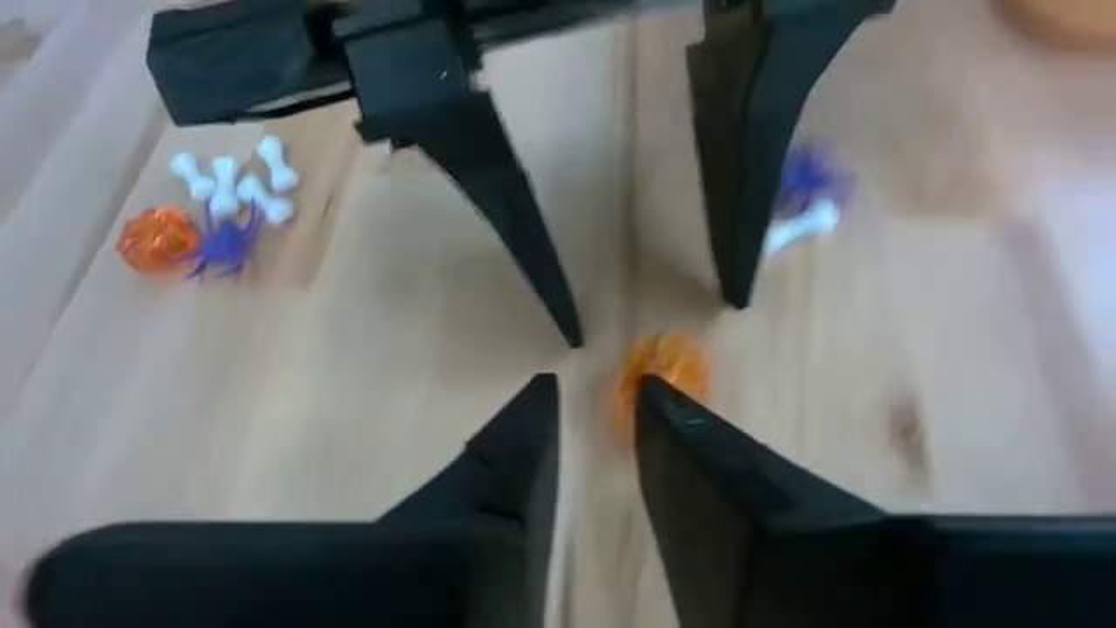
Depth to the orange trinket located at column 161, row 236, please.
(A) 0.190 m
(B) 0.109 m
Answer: A
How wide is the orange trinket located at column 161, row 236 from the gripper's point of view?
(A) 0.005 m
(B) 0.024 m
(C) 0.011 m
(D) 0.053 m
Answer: B
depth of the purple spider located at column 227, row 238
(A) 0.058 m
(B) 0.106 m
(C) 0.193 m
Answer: C
